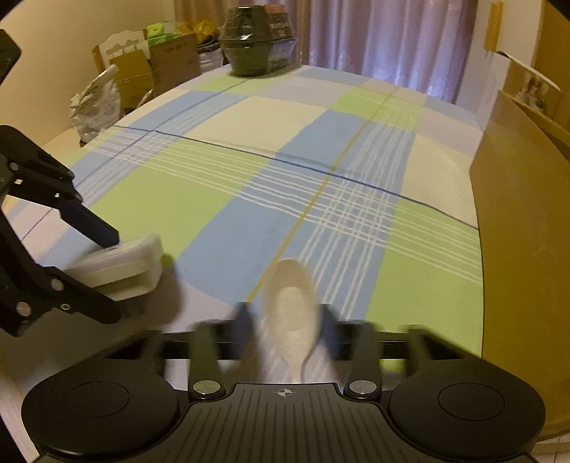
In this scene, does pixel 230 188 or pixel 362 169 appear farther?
pixel 362 169

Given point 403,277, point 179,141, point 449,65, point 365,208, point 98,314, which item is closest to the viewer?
point 98,314

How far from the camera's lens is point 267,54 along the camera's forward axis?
0.468m

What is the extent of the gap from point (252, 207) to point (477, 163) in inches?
11.24

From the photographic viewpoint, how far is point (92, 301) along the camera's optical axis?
115mm

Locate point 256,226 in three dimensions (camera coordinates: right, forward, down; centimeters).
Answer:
(-2.3, 22.3, -1.7)

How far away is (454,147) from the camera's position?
1.096 ft

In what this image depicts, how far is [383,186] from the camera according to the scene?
0.854ft

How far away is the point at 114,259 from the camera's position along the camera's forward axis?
4.89 inches

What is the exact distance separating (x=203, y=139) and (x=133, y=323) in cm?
25.4

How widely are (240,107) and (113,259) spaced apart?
0.354 meters

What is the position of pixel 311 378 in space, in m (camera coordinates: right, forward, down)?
(0.016, 0.141, 0.076)

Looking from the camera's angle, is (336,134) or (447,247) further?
(336,134)

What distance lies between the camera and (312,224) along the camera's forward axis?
0.737 feet

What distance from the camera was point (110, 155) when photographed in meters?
0.313

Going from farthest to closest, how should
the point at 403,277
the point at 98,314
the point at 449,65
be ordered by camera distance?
the point at 449,65, the point at 403,277, the point at 98,314

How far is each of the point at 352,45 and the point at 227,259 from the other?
1.475 meters

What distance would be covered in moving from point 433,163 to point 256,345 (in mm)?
308

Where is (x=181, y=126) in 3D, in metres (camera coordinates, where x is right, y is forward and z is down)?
(-0.155, 0.355, -0.183)

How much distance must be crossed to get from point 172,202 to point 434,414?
258mm

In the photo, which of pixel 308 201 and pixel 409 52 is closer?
pixel 308 201

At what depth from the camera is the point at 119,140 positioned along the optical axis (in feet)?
1.117

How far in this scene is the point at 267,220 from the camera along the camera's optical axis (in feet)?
0.747
